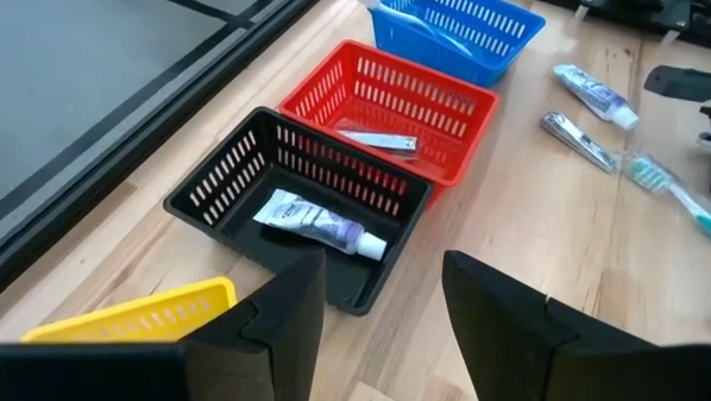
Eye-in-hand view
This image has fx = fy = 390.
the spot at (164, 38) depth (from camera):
181.7 cm
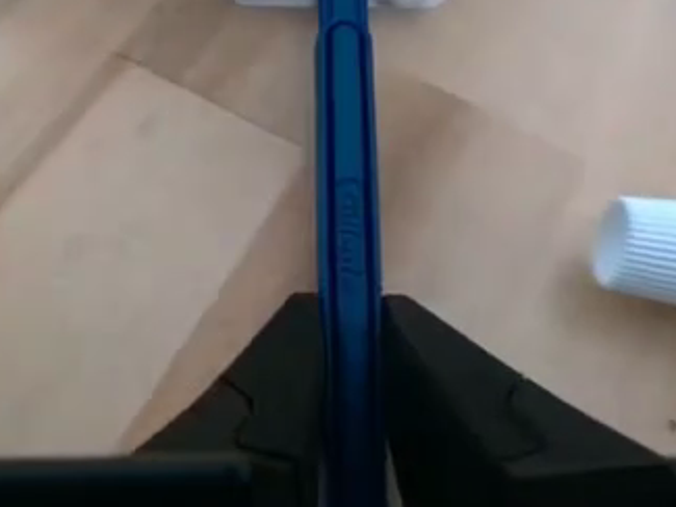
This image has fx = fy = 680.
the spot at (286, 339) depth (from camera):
8.9 cm
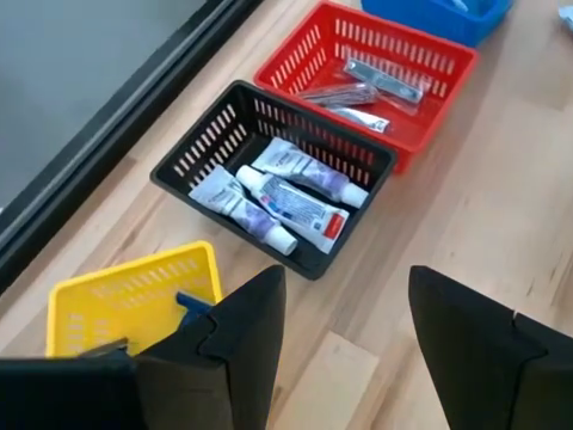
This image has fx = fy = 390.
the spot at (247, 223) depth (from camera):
30.0 cm
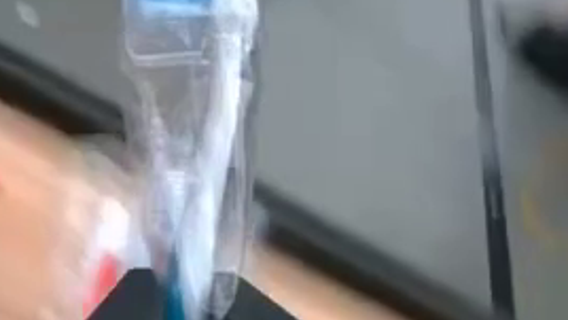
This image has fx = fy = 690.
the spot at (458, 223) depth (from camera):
211.8 cm
